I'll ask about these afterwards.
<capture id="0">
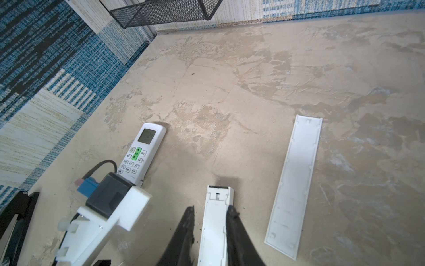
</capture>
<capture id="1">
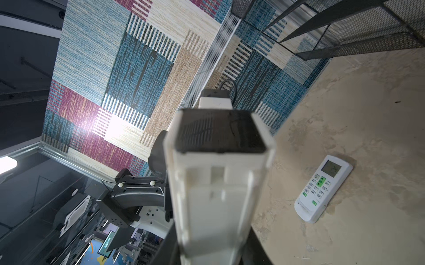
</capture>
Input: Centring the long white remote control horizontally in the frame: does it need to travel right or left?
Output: Left.
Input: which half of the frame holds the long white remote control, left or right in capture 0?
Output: Left.
